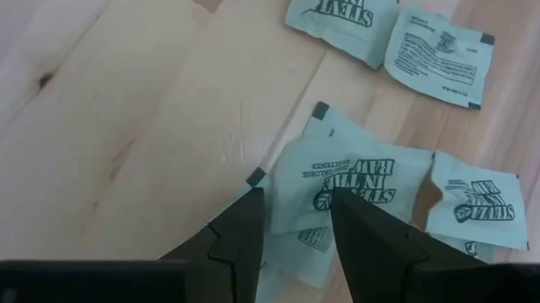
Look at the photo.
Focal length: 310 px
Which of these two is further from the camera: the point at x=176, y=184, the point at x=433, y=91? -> The point at x=433, y=91.
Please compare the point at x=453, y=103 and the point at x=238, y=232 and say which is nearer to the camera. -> The point at x=238, y=232.
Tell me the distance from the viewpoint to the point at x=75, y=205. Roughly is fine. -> Roughly 4 inches.
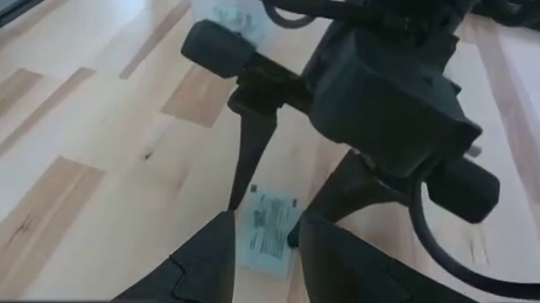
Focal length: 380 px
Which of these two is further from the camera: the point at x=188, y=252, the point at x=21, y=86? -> The point at x=21, y=86.
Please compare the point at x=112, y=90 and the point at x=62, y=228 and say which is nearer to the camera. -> The point at x=62, y=228.
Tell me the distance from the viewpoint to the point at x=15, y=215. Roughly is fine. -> Roughly 9 inches.
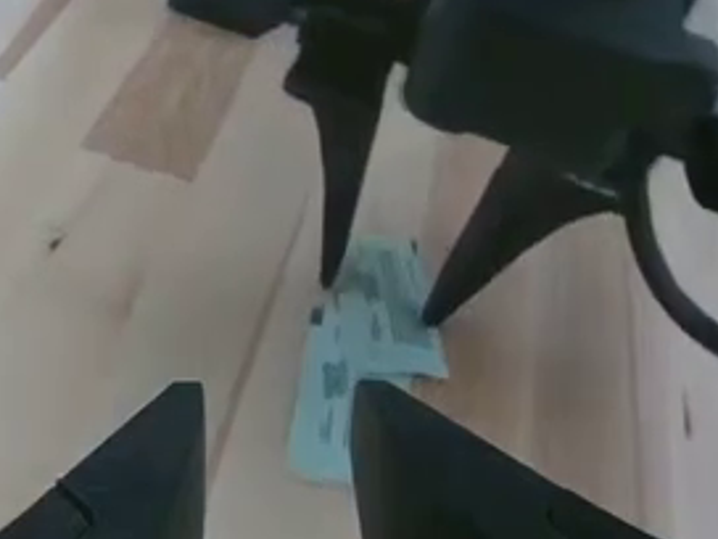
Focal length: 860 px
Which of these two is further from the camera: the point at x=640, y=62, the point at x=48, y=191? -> The point at x=48, y=191.
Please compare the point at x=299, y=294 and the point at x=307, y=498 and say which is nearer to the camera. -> The point at x=307, y=498.
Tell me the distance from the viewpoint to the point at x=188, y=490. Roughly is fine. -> Roughly 3 inches.
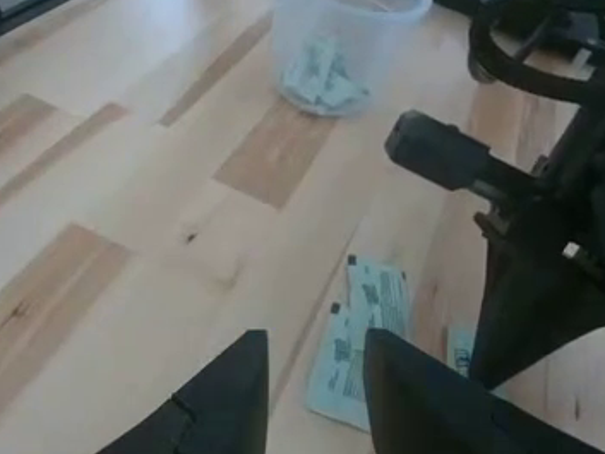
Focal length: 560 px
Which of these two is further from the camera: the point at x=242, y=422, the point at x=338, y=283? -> The point at x=338, y=283.
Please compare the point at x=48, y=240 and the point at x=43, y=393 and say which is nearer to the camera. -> The point at x=43, y=393.
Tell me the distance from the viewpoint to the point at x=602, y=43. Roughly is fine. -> Roughly 23 inches.
